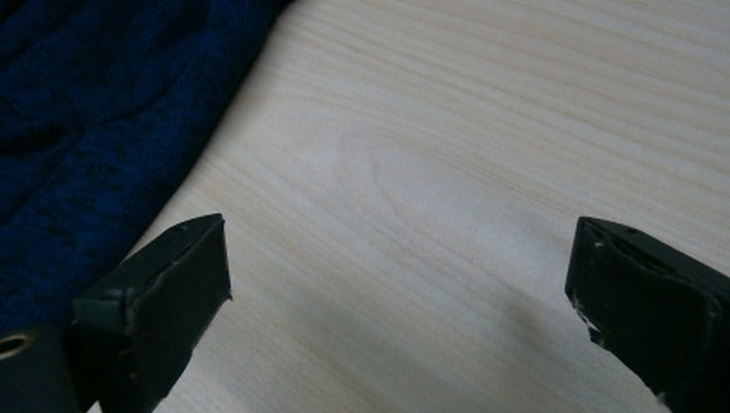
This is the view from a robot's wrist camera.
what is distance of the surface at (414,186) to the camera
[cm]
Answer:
13.8cm.
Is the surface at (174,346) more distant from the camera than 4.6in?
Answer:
No.
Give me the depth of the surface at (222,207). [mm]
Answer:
143mm.
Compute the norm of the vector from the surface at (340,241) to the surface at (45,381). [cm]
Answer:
9.0cm.
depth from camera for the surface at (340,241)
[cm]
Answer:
13.2cm.
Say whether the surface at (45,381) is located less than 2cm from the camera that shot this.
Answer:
No.
